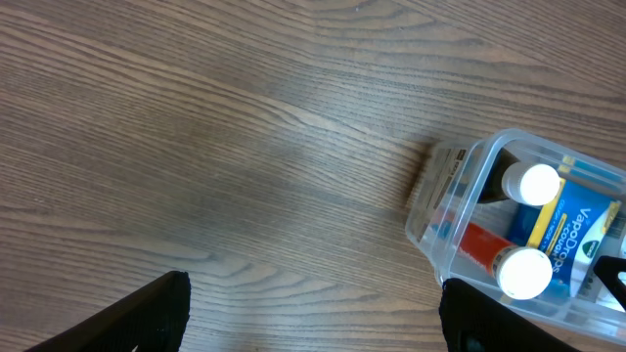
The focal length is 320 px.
**Question:** How far would the fingers have to move in a straight line to touch the white cap at <531, 180>?
a. 11.5 centimetres b. 6.8 centimetres c. 19.3 centimetres
**Answer:** c

